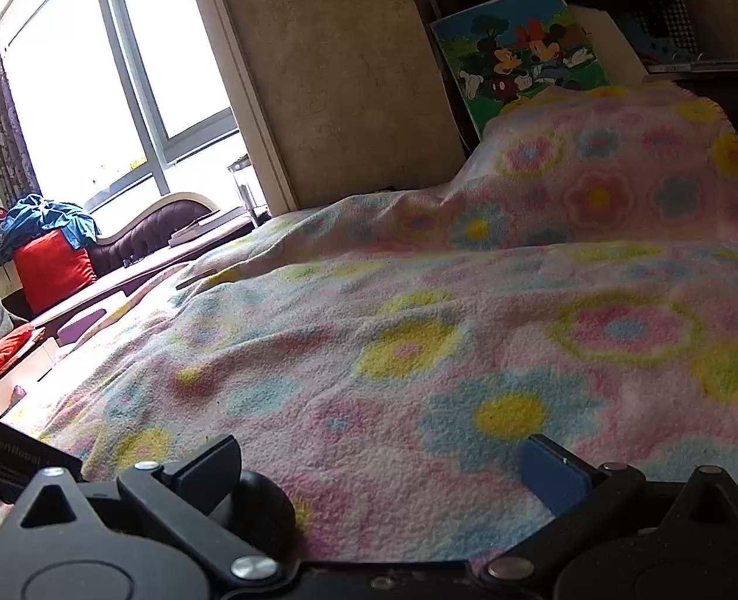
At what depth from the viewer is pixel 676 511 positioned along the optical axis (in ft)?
0.195

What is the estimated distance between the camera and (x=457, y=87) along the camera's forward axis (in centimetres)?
67.5

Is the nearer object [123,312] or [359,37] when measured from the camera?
[359,37]

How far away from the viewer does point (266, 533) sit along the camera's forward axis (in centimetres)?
11.9

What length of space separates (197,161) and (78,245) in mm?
710

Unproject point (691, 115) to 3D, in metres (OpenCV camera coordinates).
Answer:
(0.321, -0.197, 0.326)

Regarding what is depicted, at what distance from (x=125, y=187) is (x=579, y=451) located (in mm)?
2397

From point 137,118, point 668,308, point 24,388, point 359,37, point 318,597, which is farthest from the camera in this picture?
point 137,118

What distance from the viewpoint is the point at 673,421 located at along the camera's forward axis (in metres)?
0.126

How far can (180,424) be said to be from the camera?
10.48 inches

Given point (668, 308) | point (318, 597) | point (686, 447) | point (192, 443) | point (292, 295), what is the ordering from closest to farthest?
point (318, 597) < point (686, 447) < point (668, 308) < point (192, 443) < point (292, 295)

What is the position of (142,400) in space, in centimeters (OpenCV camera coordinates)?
(-17.8, 7.4, 30.5)

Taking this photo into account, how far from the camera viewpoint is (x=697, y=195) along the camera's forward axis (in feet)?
1.050

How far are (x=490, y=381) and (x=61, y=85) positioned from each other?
2.641 m

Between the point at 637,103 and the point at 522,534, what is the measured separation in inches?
18.25

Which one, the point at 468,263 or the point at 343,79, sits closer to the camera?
the point at 468,263

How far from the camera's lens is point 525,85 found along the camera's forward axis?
628mm

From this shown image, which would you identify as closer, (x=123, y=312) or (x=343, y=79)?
(x=343, y=79)

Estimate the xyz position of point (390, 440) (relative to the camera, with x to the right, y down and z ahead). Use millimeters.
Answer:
(9, 58, 177)

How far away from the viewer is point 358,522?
143 mm

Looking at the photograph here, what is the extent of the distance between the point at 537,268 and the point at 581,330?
0.112 meters

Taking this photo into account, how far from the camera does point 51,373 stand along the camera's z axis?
0.625m

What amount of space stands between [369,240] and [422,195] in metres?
0.080
